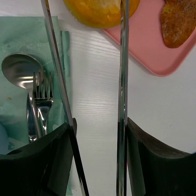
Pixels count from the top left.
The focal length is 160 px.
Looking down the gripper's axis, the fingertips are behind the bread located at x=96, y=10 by ten centimetres.
